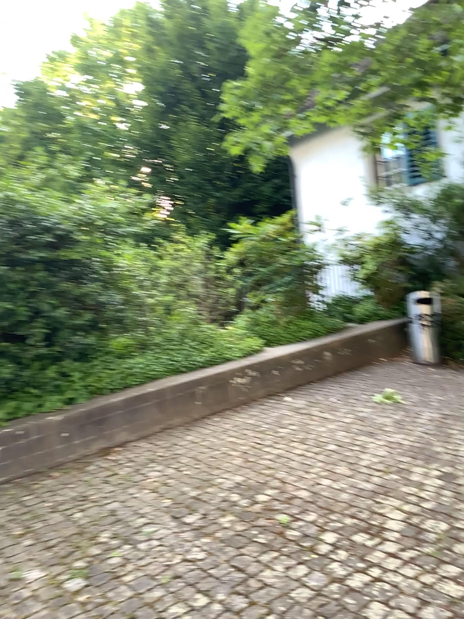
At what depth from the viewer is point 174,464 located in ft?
11.8

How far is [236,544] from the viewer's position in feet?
8.06

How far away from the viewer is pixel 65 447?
4.00 m

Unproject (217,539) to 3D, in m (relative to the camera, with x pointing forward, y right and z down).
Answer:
(2.52, -0.07, 1.16)

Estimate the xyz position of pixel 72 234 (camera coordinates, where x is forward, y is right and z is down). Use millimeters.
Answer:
(4277, -1318, -567)

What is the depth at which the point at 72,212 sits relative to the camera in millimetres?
4180

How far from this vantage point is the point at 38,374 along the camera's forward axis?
4.35m

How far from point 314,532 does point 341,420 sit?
1.80 m

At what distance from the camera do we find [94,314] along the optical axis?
15.6ft

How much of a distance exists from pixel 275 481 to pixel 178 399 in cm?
197

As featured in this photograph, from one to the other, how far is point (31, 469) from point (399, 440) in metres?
2.63

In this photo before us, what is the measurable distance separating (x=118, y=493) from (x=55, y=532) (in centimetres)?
51

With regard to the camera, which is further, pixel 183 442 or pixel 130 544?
pixel 183 442

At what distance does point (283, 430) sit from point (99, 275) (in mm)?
2143

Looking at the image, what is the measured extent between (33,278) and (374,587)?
10.7 ft

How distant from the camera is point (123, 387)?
480 centimetres

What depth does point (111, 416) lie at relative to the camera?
14.7 feet

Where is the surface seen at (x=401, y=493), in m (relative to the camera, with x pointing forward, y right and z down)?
(2.82, 0.94, 1.05)

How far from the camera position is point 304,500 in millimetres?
2852
